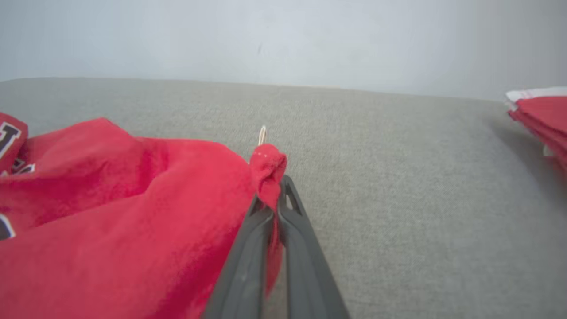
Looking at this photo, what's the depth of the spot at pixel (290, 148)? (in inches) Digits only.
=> 8.4
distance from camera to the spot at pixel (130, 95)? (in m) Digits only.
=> 0.333
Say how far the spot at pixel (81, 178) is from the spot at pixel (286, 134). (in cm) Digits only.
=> 17.6
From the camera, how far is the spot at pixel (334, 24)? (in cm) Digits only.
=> 36.8
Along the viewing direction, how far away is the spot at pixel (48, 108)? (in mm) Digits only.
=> 316
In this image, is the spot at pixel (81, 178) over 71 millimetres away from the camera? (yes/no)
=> yes
